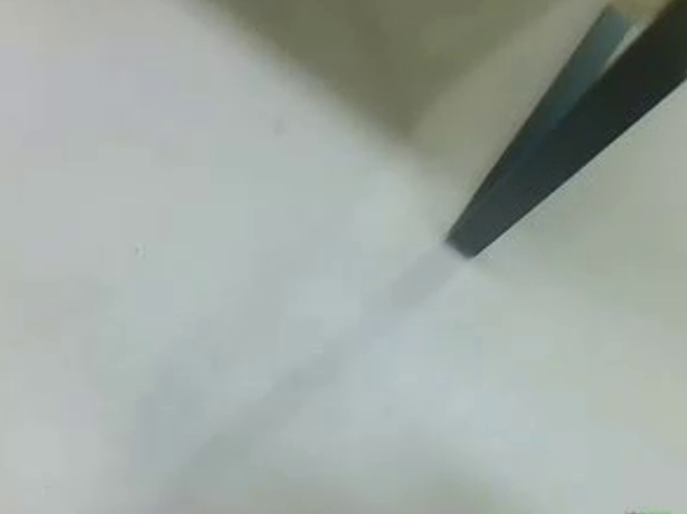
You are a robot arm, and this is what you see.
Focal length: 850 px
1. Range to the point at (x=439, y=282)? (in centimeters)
26.9
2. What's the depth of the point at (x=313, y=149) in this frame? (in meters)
0.274
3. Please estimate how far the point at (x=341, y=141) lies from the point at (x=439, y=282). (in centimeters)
5.6
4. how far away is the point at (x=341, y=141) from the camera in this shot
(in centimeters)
27.5
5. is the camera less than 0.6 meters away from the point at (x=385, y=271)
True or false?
true
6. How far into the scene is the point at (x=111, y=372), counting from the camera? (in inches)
10.0
